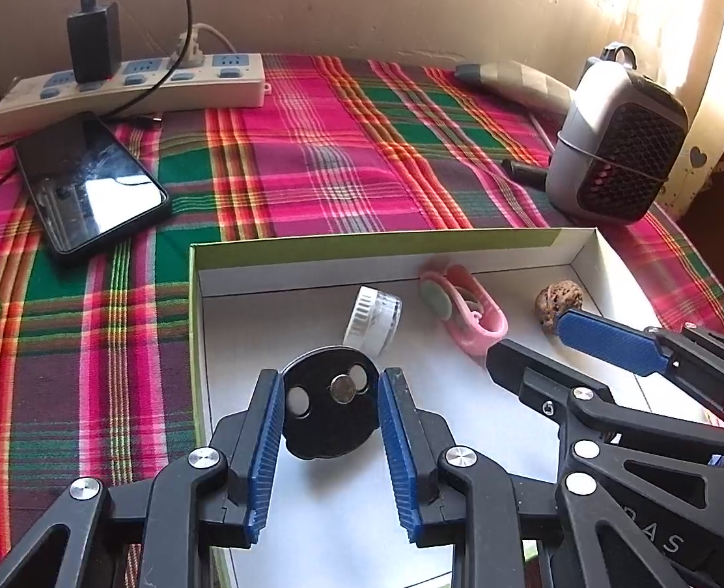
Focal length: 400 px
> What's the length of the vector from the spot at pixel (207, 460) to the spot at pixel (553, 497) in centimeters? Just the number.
7.5
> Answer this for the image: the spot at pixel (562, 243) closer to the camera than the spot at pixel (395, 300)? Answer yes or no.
No.
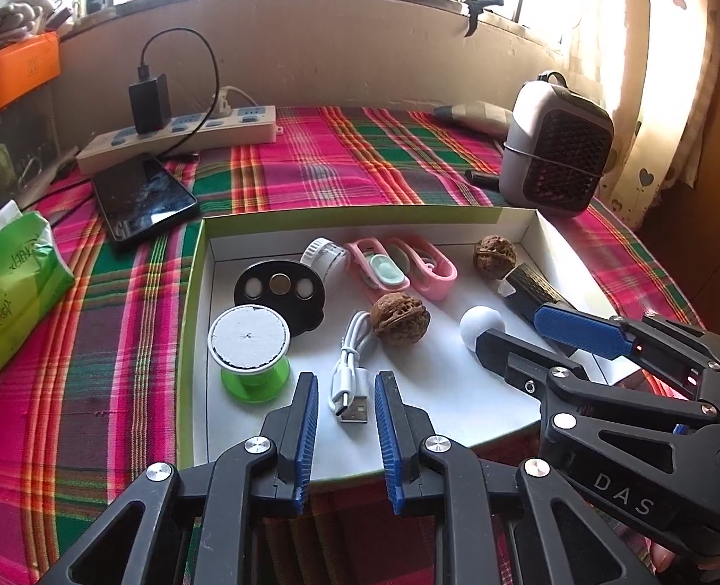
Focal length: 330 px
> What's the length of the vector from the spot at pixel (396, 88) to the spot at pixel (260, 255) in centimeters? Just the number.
43.7
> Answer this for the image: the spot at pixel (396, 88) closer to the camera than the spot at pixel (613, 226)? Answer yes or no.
No.
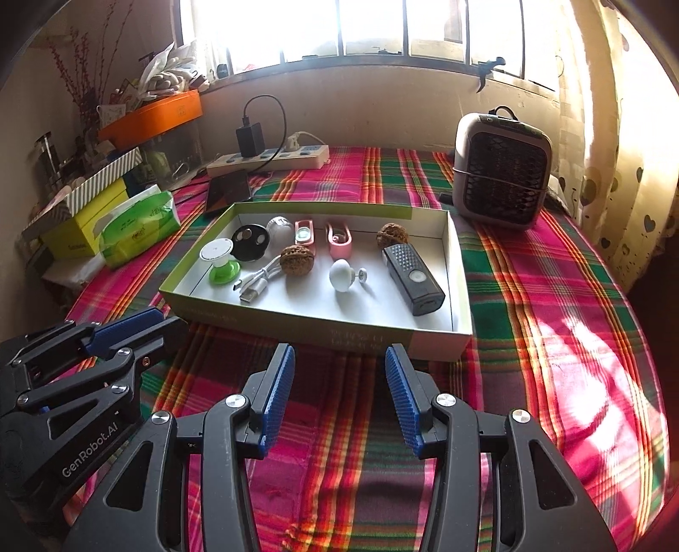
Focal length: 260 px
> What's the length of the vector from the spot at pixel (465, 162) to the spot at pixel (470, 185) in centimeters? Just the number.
2.7
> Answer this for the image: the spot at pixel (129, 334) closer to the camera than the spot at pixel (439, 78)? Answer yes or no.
Yes.
